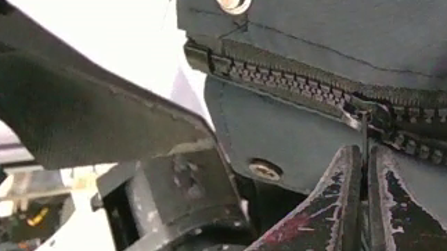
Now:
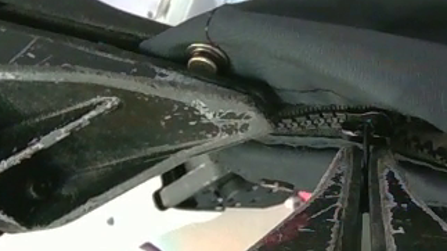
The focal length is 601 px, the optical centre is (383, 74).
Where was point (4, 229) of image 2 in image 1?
moved
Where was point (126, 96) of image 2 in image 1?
moved
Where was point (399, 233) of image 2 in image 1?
on the gripper
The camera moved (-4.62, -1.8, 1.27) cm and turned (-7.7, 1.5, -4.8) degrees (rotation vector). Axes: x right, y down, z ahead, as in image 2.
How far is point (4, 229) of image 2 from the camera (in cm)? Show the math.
In image 1: it moved, so can't triangulate
Estimated depth ≈ 16.1 cm
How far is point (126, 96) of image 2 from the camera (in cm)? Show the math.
In image 1: it moved, so can't triangulate
Estimated depth ≈ 14.0 cm
